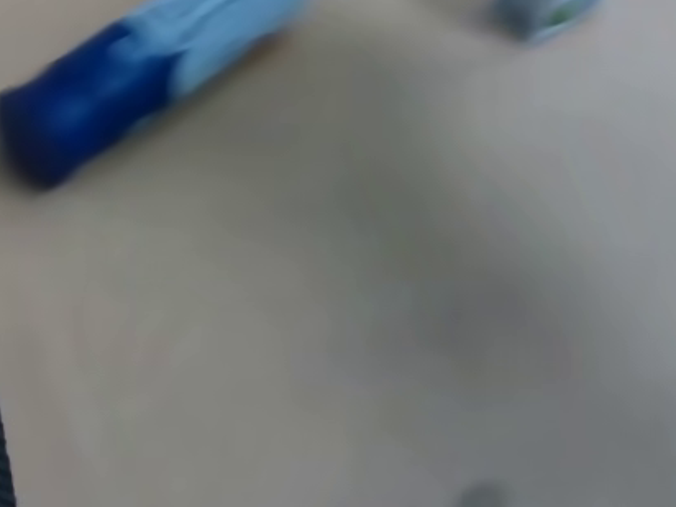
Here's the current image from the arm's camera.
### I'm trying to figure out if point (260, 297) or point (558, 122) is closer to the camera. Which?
point (260, 297)

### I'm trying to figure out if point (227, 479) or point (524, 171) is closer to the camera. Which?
point (227, 479)

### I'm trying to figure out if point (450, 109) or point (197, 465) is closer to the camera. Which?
point (197, 465)

